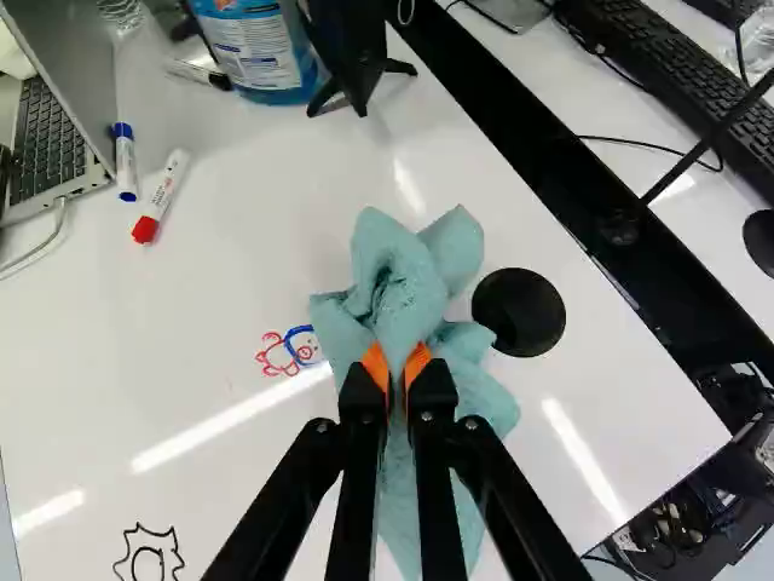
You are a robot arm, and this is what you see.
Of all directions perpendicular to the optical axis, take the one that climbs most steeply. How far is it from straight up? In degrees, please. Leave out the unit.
70
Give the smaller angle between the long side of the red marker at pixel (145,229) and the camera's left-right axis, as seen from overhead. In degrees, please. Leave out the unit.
78
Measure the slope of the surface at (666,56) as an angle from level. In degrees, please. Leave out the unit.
4
